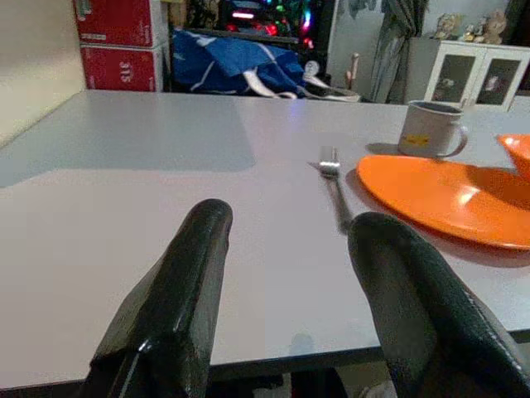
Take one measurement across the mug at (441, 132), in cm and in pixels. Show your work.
Real size ≈ 9.2 cm
Endpoints: (403, 126), (466, 136)
Size in the image = √((466 − 403)² + (136 − 126)²) = 64 px
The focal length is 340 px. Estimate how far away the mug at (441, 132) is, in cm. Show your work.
Distance = focal length × real size / size in the image = 340 × 9.2 / 64 = 48.9 cm
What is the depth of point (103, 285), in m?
0.236
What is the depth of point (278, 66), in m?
0.945
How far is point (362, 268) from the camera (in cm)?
9.7
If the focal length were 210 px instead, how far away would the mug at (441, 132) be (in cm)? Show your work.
Distance = focal length × real size / size in the image = 210 × 9.2 / 64 = 30.2 cm
